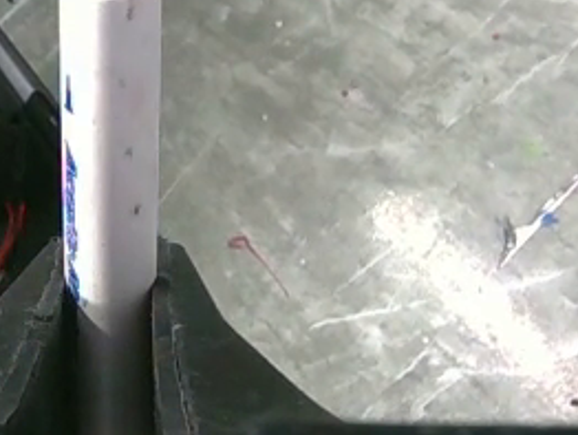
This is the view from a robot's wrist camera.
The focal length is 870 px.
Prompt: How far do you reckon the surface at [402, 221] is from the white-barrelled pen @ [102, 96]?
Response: ~0.269 meters

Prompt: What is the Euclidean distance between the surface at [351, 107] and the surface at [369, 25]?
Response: ~0.036 meters

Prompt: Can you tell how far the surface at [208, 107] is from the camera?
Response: ~0.423 meters

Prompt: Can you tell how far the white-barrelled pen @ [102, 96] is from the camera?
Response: ~0.102 meters

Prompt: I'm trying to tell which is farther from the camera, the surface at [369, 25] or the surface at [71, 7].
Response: the surface at [369, 25]

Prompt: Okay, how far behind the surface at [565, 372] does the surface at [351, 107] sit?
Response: ~0.056 meters

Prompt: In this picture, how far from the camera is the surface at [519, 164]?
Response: ~0.340 meters

